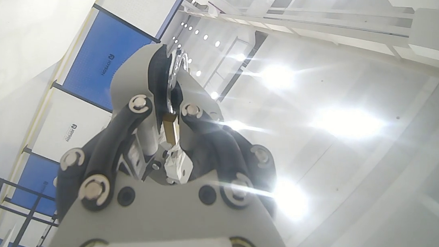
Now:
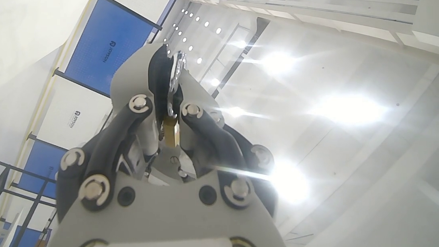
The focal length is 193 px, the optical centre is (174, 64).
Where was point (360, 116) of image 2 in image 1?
[360, 129]
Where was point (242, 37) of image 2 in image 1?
[241, 50]
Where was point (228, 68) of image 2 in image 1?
[227, 81]
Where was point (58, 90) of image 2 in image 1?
[55, 102]
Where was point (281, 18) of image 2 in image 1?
[278, 32]
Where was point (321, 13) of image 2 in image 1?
[318, 27]
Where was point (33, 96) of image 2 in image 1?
[30, 108]
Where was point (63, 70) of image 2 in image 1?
[61, 83]
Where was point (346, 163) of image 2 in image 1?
[348, 178]
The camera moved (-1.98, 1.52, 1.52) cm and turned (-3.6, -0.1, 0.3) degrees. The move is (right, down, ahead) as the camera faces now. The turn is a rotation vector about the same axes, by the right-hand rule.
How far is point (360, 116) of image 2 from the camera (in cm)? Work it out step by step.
Same point in image 1: (360, 129)
Lens distortion: too large to triangulate
Depth ≈ 387.6 cm
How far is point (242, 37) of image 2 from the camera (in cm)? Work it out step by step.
Same point in image 1: (241, 50)
Lens distortion: small
Corrected for the turn = (241, 50) rotated by (3.6, 0.1, -0.3) degrees = (242, 37)
Disparity in x = 242 − 242 = 0 px, too small to triangulate
Depth ≈ 562.7 cm
